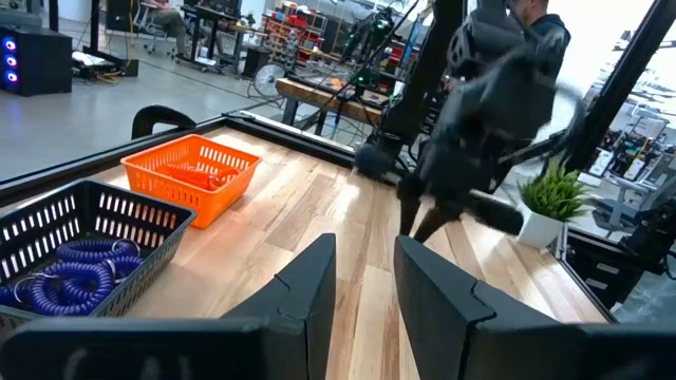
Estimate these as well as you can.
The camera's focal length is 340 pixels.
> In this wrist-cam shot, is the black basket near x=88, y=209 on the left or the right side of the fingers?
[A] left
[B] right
A
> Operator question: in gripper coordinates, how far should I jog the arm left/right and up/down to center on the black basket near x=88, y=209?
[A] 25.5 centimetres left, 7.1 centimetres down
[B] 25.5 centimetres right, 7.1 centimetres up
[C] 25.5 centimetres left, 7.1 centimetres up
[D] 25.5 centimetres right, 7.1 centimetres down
A
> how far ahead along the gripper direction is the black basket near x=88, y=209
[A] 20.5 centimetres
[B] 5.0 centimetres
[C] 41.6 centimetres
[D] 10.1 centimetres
A
